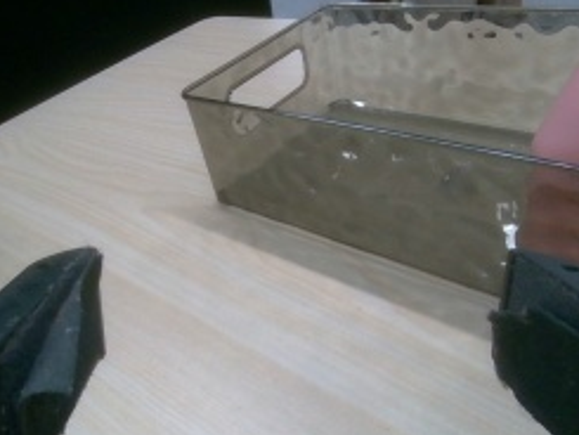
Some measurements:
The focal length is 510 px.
Query: How far does the camera sit from pixel [83, 325]? A rough figure will do. Spell it out.
Result: Eight centimetres.
Query: distance from camera to pixel [41, 273]? A rough figure will do. Spell it out.
Result: Eight centimetres.
Query: Which is further into the scene, pixel [343, 265] or pixel [431, 412]?
Result: Pixel [343, 265].
Query: Which is the more distant of pixel [317, 393] and pixel [119, 185]?
Result: Pixel [119, 185].
Query: Let me know the depth of pixel [428, 124]. A rough figure will do. Spell it out.
Result: Thirty-seven centimetres.
Query: If I drew a straight line from pixel [317, 393] to pixel [431, 412], how long would it be? A rough figure will do. Spell it out.
Result: Five centimetres.
Query: Pixel [83, 325] to pixel [428, 124], how far? A rough figure will do. Spell it out.
Result: Thirty-three centimetres.
